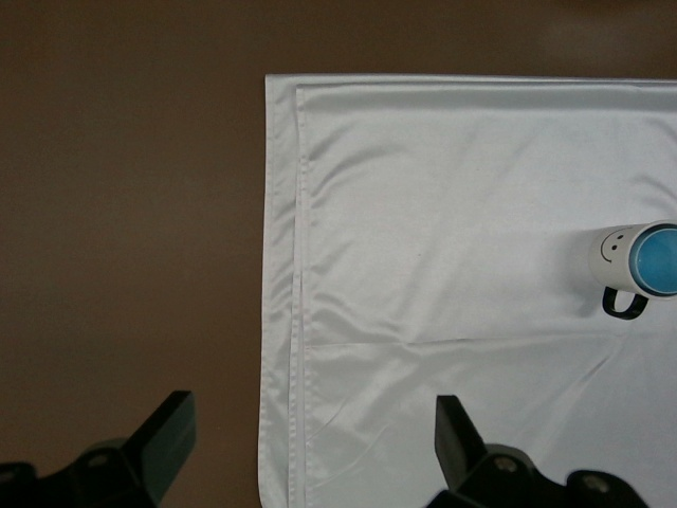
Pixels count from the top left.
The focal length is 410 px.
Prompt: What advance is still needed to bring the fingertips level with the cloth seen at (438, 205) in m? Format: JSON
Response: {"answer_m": 0.409}

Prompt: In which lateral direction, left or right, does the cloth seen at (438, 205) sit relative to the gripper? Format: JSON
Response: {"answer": "right"}

